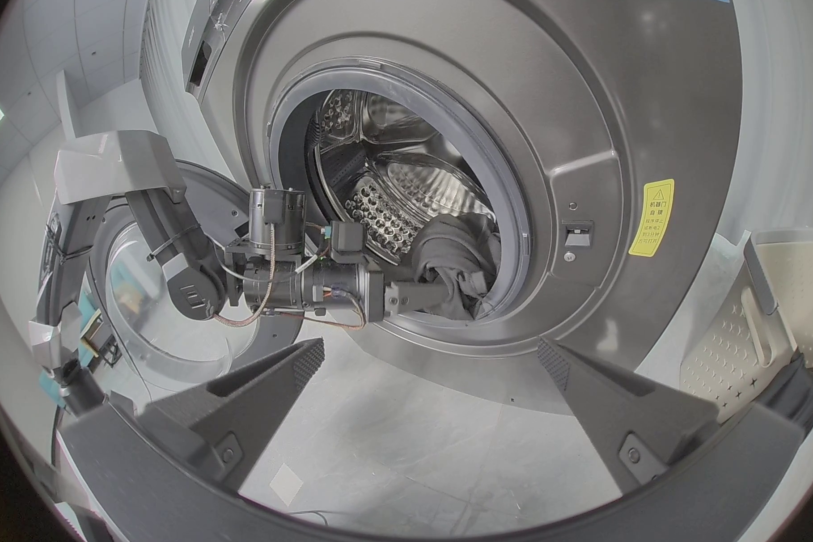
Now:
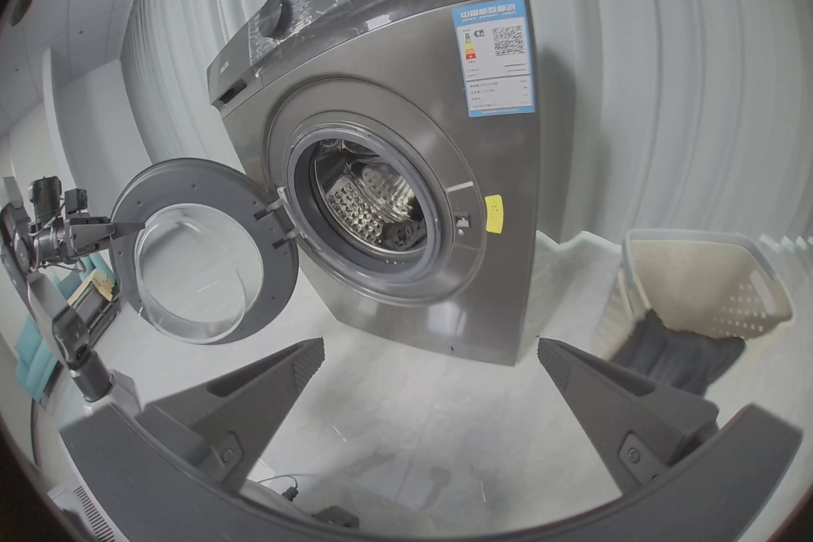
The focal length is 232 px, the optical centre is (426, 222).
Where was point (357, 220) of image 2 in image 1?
[383, 229]
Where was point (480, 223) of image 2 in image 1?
[616, 238]
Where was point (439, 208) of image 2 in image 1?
[532, 210]
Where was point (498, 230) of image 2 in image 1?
[651, 251]
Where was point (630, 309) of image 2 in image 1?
[760, 345]
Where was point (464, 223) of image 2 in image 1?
[581, 239]
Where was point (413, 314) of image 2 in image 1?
[462, 363]
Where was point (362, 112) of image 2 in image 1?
[367, 26]
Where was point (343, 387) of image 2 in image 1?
[368, 435]
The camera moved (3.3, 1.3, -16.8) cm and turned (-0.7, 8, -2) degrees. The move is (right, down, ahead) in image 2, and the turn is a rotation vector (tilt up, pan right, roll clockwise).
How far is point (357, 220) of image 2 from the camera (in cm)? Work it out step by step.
In image 1: (383, 229)
Lens distortion: small
Without the rotation = (383, 229) rotated by (0.7, -8, 2) degrees = (348, 224)
Shift in x = 348 − 357 = -9 px, too small to triangulate
Estimated depth ≈ 68.6 cm
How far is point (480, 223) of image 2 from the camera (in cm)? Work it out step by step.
In image 1: (616, 238)
Lens distortion: too large to triangulate
Estimated depth ≈ 31.2 cm
